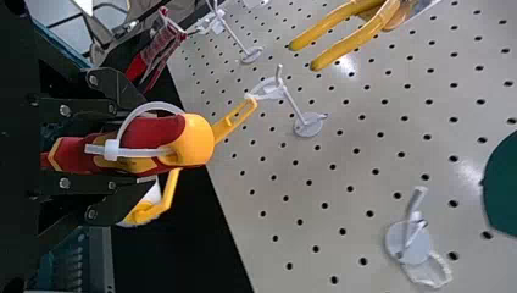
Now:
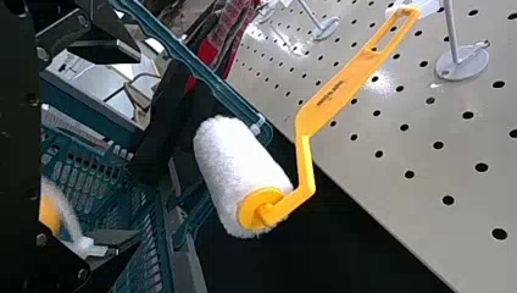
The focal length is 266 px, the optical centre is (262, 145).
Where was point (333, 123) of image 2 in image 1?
[227, 140]
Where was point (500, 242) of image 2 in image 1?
[273, 243]
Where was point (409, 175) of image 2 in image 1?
[253, 192]
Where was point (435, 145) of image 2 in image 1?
[273, 177]
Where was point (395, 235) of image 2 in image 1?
[230, 228]
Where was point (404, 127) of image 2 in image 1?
[263, 158]
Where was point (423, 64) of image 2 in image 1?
[291, 115]
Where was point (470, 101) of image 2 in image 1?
[300, 154]
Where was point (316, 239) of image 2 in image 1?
[190, 220]
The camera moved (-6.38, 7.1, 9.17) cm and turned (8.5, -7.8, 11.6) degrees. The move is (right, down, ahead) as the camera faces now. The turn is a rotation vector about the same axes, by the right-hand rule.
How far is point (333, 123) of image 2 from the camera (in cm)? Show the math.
In image 1: (227, 140)
Lens distortion: small
With the camera's turn undone = (227, 140) rotated by (-8.5, 7.8, -11.6) degrees = (267, 183)
Disparity in x = 267 − 333 = -66 px
Pixels from centre = 267 − 262 = 5 px
Depth = (focal length × move right − pixels from centre × move ahead) ÷ disparity = (266 × (-6.38) − 5 × 9.17) ÷ (-66) = (-1697.08 − 45.85) ÷ (-66) = -1742.93 ÷ (-66) = 26.4 cm
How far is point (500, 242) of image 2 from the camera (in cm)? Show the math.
In image 1: (273, 243)
Lens distortion: small
With the camera's turn undone = (273, 243) rotated by (-8.5, 7.8, -11.6) degrees = (337, 285)
Disparity in x = 337 − 500 = -163 px
Pixels from centre = 337 − 262 = 75 px
Depth = (focal length × move right − pixels from centre × move ahead) ÷ disparity = (266 × (-6.38) − 75 × 9.17) ÷ (-163) = (-1697.08 − 687.75) ÷ (-163) = -2384.83 ÷ (-163) = 14.6 cm
